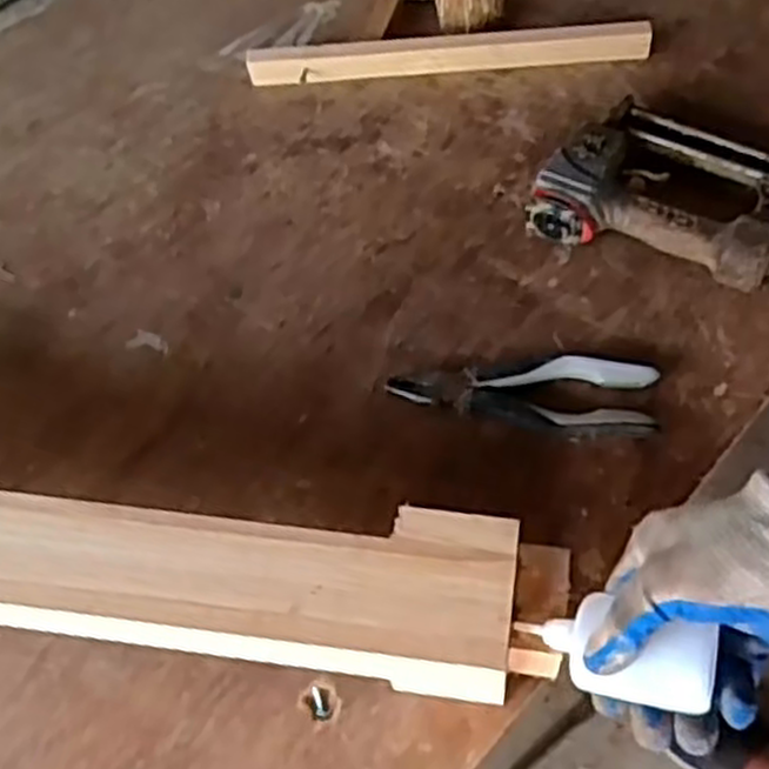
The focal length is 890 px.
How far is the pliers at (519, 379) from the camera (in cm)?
66.9
